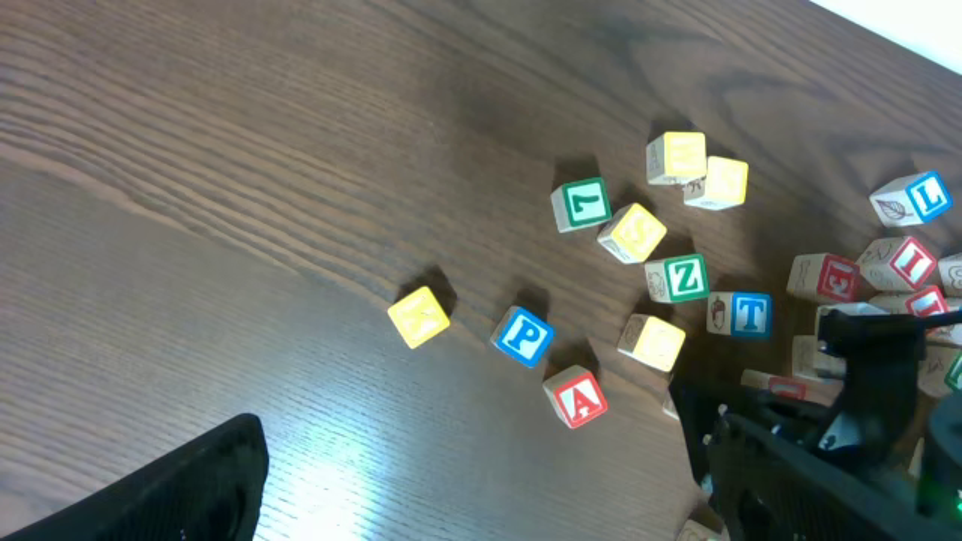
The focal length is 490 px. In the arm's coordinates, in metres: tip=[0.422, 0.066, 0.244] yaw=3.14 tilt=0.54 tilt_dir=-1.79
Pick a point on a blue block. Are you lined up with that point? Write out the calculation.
Blue block: pixel (526, 337)
Going straight down, the gripper lands at: (435, 341)
Error right in the picture ≈ 0.059 m
Error up in the picture ≈ 0.006 m
Picture right, in the arm's axes = (cos(yaw), sin(yaw)) = (cos(3.14), sin(3.14)) = (-1.000, 0.002)
Picture up, in the arm's axes = (-sin(yaw), cos(yaw)) = (-0.002, -1.000)
Move = error right × picture right + error up × picture up = 0.059 × (-1.000, 0.002) + 0.006 × (-0.002, -1.000) = (-0.059, -0.006) m
New position = tip + move = (0.422, 0.066) + (-0.059, -0.006) = (0.363, 0.060) m
Distance to move = √((-0.059)² + (-0.006)²) = 0.059 m
Lined up (within 0.02 m)? 0.059 ≥ 0.02, so no
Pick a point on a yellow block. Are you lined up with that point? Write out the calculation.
Yellow block: pixel (418, 316)
Going straight down, the gripper lands at: (435, 341)
Error right in the picture ≈ -0.012 m
Error up in the picture ≈ 0.019 m
Picture right, in the arm's axes = (cos(yaw), sin(yaw)) = (cos(3.14), sin(3.14)) = (-1.000, 0.002)
Picture up, in the arm's axes = (-sin(yaw), cos(yaw)) = (-0.002, -1.000)
Move = error right × picture right + error up × picture up = -0.012 × (-1.000, 0.002) + 0.019 × (-0.002, -1.000) = (0.012, -0.019) m
New position = tip + move = (0.422, 0.066) + (0.012, -0.019) = (0.434, 0.047) m
Distance to move = √(0.012² + (-0.019)²) = 0.022 m
Lined up (within 0.02 m)? 0.022 ≥ 0.02, so no
